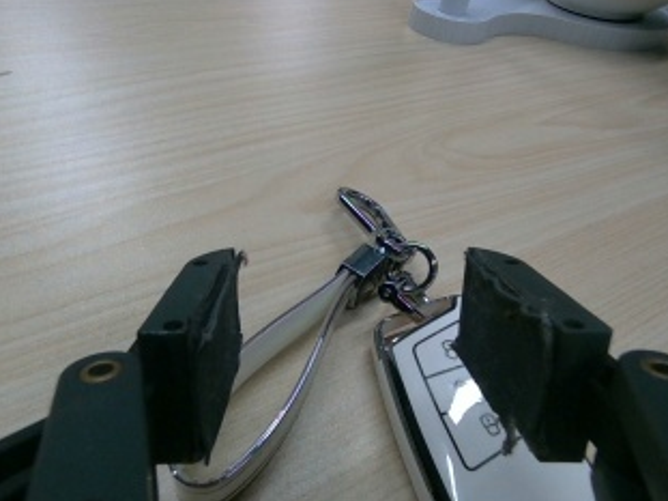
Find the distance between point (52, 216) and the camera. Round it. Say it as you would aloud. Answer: Sixteen centimetres.
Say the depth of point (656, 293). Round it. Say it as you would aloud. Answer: Eighteen centimetres.
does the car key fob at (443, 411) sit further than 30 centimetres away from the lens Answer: No.
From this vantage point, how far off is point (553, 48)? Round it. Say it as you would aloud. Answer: Thirty-six centimetres.
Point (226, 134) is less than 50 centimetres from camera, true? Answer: Yes.
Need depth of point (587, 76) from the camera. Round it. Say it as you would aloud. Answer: Thirty-two centimetres.
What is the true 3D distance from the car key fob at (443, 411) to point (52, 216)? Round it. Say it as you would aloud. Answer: Fifteen centimetres.
